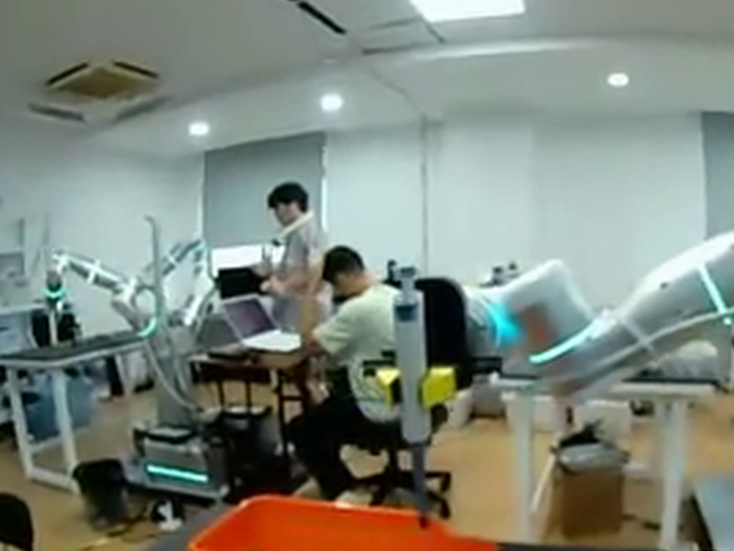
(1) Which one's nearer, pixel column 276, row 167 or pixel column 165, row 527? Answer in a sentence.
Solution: Pretty sure it's pixel column 165, row 527.
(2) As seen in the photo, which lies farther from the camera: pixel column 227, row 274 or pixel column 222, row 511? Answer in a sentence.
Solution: My answer is pixel column 227, row 274.
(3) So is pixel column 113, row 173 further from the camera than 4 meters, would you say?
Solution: Yes
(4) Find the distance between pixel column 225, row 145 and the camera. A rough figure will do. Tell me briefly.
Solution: About 6.4 meters.
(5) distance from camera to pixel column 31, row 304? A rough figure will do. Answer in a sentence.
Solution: The depth is 4.5 meters.
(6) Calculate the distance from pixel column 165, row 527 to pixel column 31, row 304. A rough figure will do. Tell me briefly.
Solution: 3.1 meters or so.
